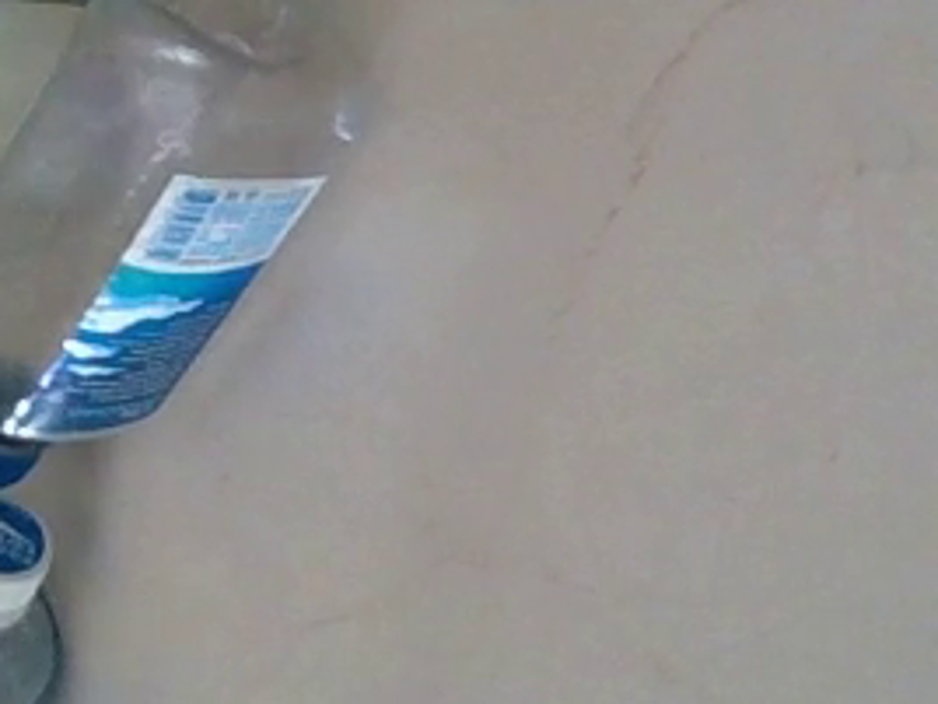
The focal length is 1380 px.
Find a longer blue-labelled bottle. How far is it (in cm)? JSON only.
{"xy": [194, 120], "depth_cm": 27.5}
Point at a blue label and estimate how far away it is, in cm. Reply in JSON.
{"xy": [208, 232], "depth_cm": 29.2}
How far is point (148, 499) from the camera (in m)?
0.36
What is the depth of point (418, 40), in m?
0.29
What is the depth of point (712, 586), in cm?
23.8
